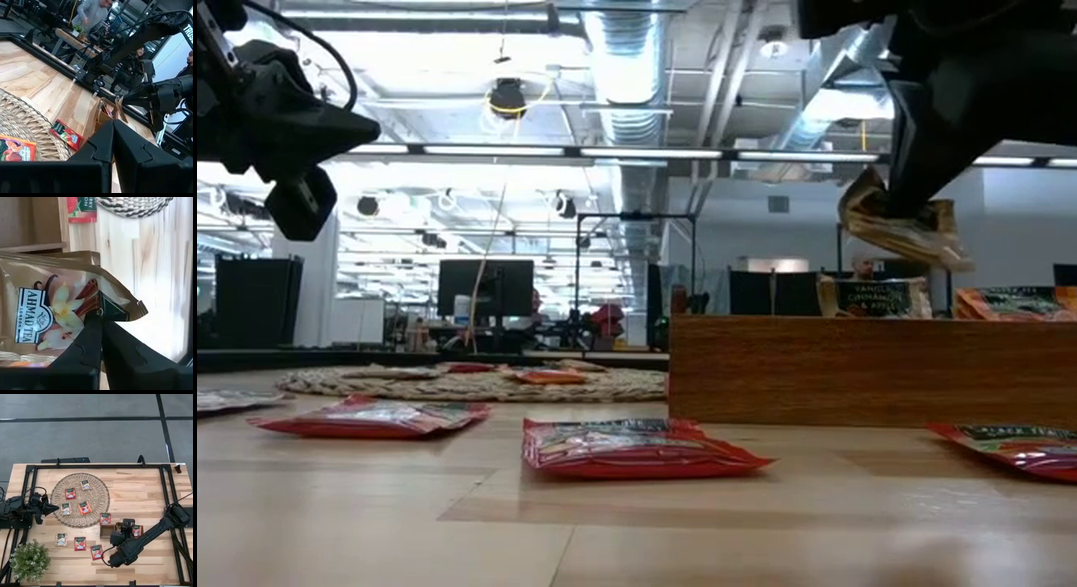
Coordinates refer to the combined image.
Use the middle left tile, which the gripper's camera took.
Of the pair the beige tea sachet at x=55, y=311 and the surface at x=41, y=221, the one farther out is the surface at x=41, y=221.
From the viewpoint of this photo, the surface at x=43, y=305 is 107 mm away.
The photo places the surface at x=153, y=357 at a depth of 66 mm.
The beige tea sachet at x=55, y=311 lies at a distance from the surface at x=170, y=356 of about 443 mm.
The surface at x=165, y=243 has a depth from the camera of 382 mm.
The distance between the lens and the surface at x=170, y=356 is 485 mm.
From the lens, the surface at x=114, y=349 is about 78 mm away.
The z-distance from the camera to the surface at x=4, y=300 is 102 mm.
